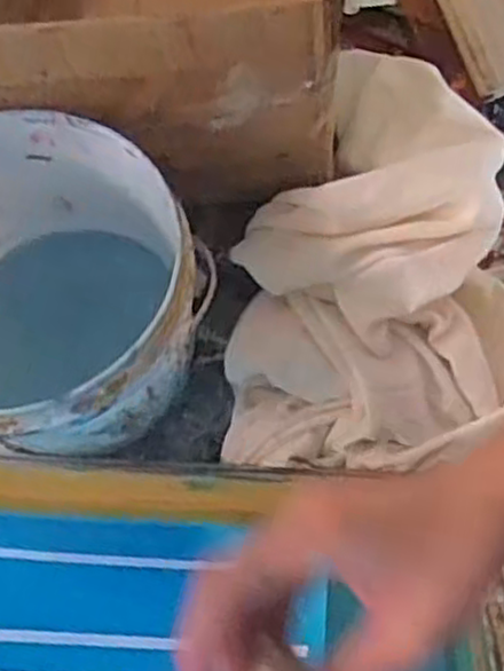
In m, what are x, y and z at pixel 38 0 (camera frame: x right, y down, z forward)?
(-0.223, -0.355, 0.860)

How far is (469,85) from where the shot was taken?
76.1cm

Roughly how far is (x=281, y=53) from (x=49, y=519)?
14.86 inches

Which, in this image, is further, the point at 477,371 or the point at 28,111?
the point at 477,371

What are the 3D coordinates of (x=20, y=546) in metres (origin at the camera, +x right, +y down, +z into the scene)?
(-0.159, 0.146, 0.602)

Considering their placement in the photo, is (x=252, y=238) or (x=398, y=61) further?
(x=398, y=61)

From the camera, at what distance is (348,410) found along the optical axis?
0.637 metres

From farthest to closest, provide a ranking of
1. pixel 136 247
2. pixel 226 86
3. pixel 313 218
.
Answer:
pixel 136 247 > pixel 313 218 > pixel 226 86

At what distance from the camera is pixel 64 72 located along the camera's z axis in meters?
0.542

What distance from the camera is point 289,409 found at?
659 mm

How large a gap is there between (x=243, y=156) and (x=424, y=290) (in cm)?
18.1

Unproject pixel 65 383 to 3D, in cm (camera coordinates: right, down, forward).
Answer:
(-17.0, 4.2, 78.3)

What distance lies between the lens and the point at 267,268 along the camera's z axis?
653 mm

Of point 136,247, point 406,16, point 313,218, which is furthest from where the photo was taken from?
point 406,16

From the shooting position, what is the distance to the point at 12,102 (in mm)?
566

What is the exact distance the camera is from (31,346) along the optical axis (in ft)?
2.501

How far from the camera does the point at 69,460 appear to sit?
2.178 ft

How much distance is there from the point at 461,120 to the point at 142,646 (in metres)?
0.464

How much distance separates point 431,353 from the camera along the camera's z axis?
638 millimetres

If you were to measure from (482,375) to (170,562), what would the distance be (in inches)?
10.87

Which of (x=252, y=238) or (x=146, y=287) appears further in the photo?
(x=146, y=287)

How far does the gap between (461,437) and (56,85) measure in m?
0.388

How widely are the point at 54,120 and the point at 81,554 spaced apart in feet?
0.992
